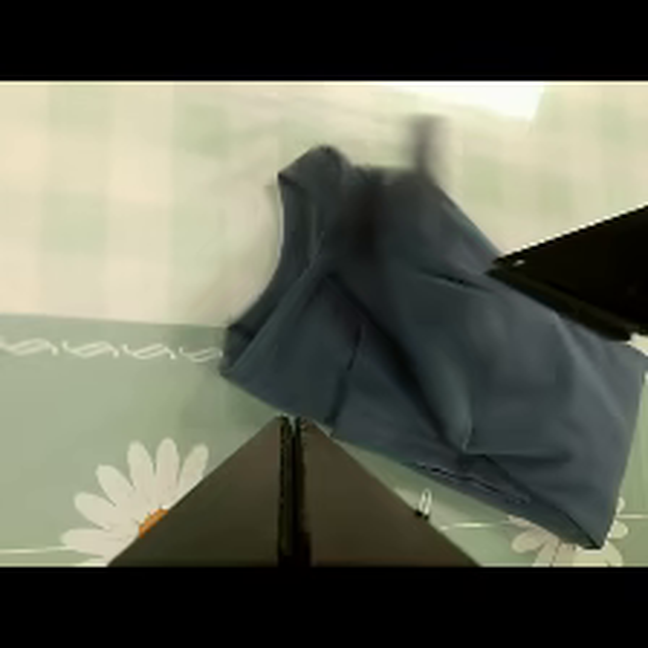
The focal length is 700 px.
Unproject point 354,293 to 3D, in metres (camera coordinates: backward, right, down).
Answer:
(-0.477, 0.036, -0.028)

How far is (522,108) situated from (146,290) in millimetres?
365

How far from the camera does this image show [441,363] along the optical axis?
489 mm

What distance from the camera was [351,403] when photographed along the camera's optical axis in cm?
46.3

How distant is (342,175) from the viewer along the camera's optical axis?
1.629 ft

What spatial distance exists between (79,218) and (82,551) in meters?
0.19

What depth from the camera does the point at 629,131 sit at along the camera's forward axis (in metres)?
0.64

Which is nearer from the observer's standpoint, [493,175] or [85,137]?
[85,137]

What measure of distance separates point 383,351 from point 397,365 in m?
0.01

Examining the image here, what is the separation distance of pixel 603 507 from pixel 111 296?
0.39 m

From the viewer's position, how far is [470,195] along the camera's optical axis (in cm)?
54.6

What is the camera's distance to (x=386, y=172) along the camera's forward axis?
51.5cm

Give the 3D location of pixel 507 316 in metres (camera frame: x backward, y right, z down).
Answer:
(-0.517, 0.153, -0.014)

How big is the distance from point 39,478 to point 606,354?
0.44m

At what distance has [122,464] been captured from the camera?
40.0 centimetres

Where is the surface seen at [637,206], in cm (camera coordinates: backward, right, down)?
(-62.7, 30.3, -11.6)

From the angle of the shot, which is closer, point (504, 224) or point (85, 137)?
point (85, 137)

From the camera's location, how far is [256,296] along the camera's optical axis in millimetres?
454

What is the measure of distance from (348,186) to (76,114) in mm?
187

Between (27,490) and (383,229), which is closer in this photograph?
(27,490)

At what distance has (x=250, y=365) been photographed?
1.453ft
